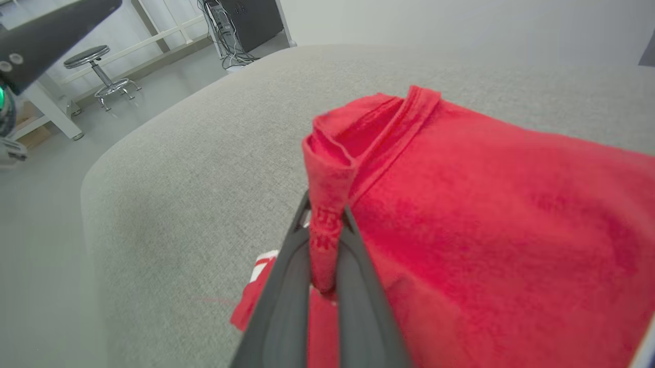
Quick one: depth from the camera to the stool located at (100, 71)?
2057 millimetres
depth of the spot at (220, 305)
146 millimetres
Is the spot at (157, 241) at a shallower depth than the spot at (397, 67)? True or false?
true
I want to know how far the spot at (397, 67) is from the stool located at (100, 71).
2758 millimetres
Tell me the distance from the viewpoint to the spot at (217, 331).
136 millimetres
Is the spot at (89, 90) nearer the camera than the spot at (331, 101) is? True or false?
false
